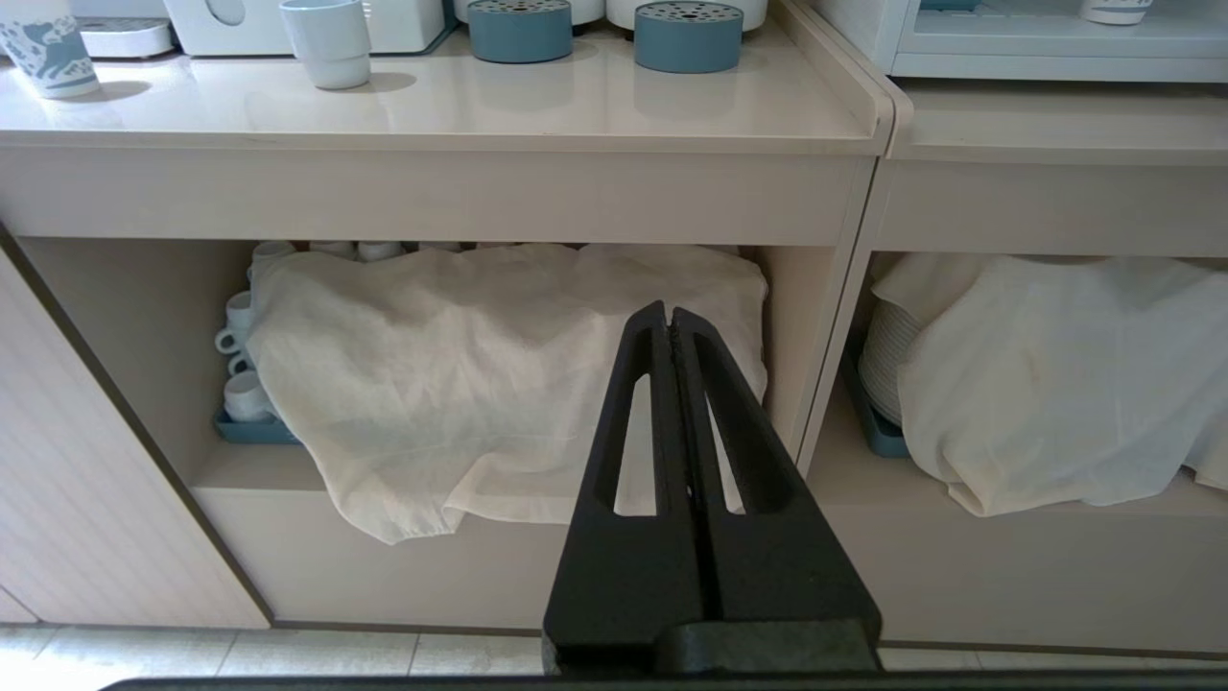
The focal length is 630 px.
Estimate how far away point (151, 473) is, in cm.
81.9
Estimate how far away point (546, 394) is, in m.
0.83
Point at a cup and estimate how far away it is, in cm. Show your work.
Position in the image: (330, 51)
Edges: (292, 44), (369, 44)
Span in pixels = 369 - 292 = 77 px
Real span ≈ 7.1 cm
Depth = focal length * real span / span in pixels = 630 * 7.1 / 77 = 58.1 cm
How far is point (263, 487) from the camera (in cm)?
86.8
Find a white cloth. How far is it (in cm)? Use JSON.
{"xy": [433, 353], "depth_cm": 82.9}
